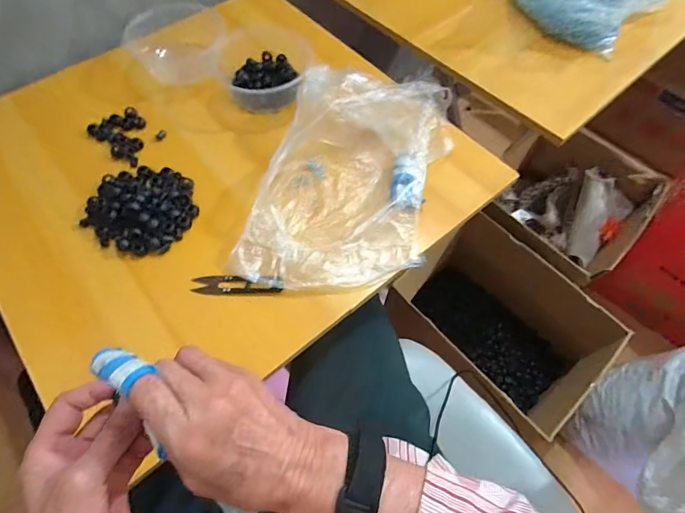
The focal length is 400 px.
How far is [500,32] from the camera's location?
26.89 inches

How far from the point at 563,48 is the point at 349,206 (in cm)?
47.0

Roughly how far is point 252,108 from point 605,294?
0.927m

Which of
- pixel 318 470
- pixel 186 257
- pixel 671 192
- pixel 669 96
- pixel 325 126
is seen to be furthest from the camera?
pixel 669 96

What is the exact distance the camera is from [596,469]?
80.7 cm

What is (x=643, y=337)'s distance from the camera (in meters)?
0.936

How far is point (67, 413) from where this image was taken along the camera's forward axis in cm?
27.0

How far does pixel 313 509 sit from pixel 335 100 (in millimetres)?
431

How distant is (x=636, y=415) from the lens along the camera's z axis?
0.701 m

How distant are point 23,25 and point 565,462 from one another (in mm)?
1257

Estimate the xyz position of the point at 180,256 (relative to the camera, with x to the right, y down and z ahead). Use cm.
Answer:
(-19.3, 0.0, 48.0)

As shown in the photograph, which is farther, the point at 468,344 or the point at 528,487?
the point at 468,344

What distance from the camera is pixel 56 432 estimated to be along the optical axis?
0.262 meters

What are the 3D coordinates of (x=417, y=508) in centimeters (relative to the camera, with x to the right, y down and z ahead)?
(4.8, 16.0, 25.6)

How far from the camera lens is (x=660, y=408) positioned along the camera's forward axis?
676 millimetres

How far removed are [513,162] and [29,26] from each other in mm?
943

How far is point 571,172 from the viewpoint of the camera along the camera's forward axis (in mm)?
927

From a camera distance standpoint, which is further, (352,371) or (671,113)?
(671,113)

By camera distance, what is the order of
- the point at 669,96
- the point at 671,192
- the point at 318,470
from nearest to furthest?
the point at 318,470
the point at 671,192
the point at 669,96

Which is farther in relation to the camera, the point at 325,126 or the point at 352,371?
the point at 325,126

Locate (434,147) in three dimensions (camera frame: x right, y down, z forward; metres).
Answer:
(0.119, -0.142, 0.526)

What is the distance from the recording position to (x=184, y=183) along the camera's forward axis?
52.7 cm

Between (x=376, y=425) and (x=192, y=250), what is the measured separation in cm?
29.7
